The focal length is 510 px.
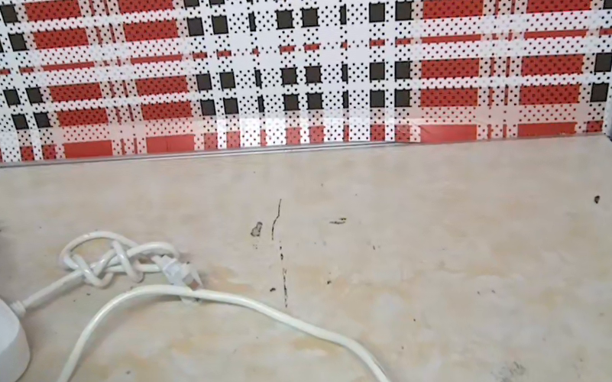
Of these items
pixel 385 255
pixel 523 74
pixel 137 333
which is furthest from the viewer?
pixel 523 74

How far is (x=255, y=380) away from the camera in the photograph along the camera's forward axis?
1.124 feet

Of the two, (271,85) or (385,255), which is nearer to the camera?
(385,255)

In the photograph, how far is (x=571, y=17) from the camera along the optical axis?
1.901 ft

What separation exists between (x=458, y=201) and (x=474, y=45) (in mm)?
205

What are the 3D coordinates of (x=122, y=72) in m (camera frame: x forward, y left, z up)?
(0.632, 0.235, 0.144)

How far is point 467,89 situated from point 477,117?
3.6cm

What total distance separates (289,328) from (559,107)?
44.0cm

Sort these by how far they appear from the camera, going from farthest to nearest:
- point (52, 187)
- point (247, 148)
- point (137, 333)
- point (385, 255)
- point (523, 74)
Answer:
point (247, 148) > point (523, 74) > point (52, 187) > point (385, 255) > point (137, 333)

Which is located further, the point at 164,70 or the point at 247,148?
the point at 247,148

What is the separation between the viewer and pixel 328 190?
0.53 metres

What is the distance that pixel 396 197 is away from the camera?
512 mm

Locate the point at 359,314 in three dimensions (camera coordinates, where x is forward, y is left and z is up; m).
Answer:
(0.384, -0.037, -0.081)

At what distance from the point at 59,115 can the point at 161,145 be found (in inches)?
5.47

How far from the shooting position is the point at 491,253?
1.421 feet

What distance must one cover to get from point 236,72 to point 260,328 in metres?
0.35

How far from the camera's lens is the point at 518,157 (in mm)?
561

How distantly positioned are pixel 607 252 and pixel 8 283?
0.49 m

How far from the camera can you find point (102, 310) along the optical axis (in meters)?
0.37

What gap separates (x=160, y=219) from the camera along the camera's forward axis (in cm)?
50.5

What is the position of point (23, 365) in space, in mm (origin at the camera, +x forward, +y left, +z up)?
(352, 193, -109)

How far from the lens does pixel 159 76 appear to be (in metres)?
0.64
